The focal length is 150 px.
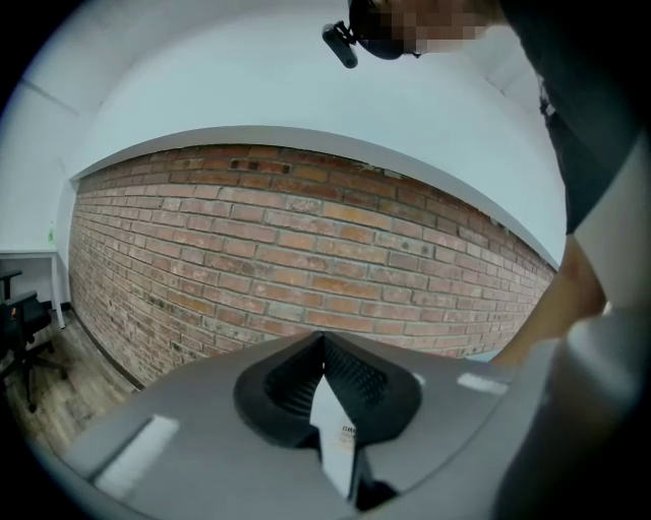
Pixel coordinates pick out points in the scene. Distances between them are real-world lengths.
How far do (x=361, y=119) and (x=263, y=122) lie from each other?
26.0 centimetres

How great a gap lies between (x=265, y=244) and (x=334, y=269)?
8.95 inches

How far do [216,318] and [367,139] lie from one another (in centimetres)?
72.1

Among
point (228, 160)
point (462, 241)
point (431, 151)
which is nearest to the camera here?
point (431, 151)

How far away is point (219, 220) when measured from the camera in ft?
1.46

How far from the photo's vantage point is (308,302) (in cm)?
47.2

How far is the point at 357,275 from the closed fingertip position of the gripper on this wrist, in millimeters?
379

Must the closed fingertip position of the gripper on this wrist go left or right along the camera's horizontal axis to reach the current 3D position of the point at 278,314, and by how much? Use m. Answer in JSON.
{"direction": "left", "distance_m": 0.159}

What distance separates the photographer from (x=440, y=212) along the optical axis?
0.49 meters

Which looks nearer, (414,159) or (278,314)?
(414,159)

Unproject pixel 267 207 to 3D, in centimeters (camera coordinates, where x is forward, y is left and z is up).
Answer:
(45.7, 18.4, 16.5)

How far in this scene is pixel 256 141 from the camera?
15.07 inches

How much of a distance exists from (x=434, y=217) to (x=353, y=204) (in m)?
0.32

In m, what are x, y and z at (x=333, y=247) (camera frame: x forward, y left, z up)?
(0.470, -0.025, 0.038)

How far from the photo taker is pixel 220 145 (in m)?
0.43

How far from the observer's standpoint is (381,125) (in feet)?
1.06

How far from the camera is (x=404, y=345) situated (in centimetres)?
49.5

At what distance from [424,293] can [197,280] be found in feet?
2.65

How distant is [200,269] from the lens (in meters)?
0.45

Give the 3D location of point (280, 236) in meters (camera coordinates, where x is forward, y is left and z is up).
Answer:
(0.460, 0.138, 0.072)

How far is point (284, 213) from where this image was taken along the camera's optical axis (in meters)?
0.46

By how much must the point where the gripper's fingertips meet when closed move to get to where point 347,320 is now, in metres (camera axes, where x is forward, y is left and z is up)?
(0.370, -0.065, -0.147)

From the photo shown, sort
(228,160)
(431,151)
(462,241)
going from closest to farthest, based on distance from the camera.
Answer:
1. (431,151)
2. (228,160)
3. (462,241)

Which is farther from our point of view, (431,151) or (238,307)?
(238,307)

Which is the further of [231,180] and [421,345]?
[421,345]

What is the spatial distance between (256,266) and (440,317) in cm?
70.3

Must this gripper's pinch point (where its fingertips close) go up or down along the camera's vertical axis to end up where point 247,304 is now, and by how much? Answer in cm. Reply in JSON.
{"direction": "down", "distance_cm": 9.3}
